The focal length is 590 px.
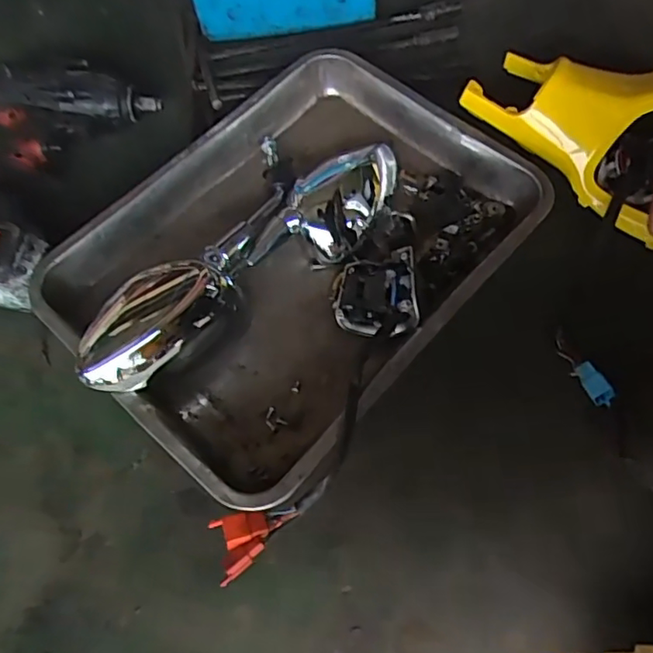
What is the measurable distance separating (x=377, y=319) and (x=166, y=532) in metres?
0.236

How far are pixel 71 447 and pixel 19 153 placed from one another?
0.284 m

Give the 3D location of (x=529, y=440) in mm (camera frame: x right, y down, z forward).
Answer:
(158, 89, 460)

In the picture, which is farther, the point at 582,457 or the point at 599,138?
the point at 599,138

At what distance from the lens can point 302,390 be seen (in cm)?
49.0

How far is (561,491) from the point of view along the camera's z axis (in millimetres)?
441

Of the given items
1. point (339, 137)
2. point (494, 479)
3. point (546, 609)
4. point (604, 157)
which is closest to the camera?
point (546, 609)

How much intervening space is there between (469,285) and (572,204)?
154mm

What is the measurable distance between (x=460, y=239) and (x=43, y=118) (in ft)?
1.391

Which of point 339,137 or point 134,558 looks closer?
point 134,558

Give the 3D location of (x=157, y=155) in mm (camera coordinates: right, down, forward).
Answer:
(-178, -180, 620)

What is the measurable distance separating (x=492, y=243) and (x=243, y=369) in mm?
253

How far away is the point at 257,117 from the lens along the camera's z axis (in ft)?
1.908

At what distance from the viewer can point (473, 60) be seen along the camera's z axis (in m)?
0.645

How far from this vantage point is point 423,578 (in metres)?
0.432

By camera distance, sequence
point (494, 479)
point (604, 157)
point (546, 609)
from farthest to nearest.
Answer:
point (604, 157), point (494, 479), point (546, 609)

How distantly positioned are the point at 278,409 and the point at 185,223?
0.677ft

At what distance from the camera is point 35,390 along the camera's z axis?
1.666 ft

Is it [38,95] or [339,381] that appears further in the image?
[38,95]

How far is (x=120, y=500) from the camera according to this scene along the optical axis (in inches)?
18.19

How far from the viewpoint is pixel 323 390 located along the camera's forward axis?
0.488 meters

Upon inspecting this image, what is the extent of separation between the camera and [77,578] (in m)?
0.437

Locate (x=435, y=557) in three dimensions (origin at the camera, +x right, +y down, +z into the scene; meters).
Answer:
(0.081, 0.172, 0.438)
